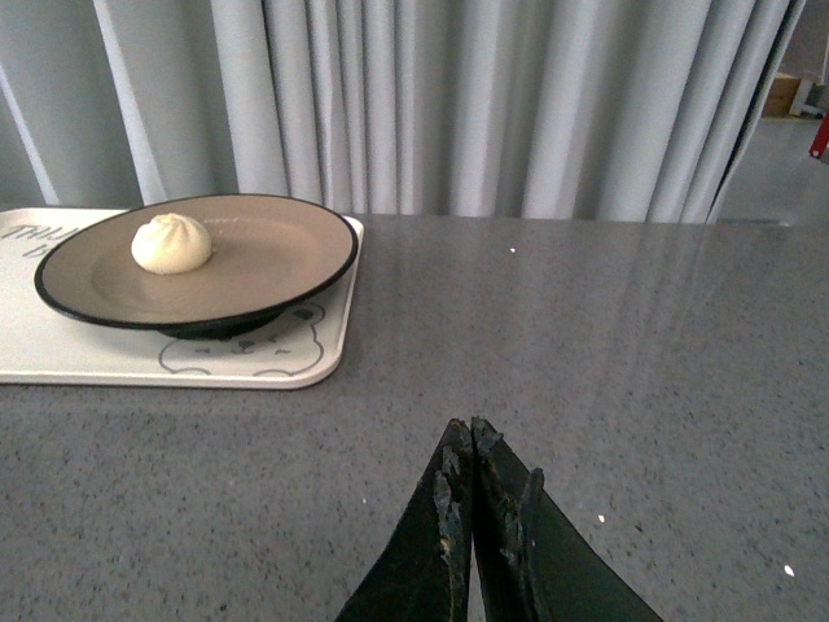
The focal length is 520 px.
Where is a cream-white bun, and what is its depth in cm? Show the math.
Location: (171, 242)
Edge pixels: (168, 214), (174, 273)
Span in the image = sqrt((174 - 168)^2 + (273 - 214)^2) = 59 px
True span ≈ 4.7 cm
Depth = focal length * true span / span in the image = 520 * 4.7 / 59 = 41.4 cm
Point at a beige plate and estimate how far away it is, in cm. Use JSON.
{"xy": [258, 258], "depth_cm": 44.6}
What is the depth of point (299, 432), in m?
0.309
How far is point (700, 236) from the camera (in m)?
0.584
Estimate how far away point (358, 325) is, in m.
0.410
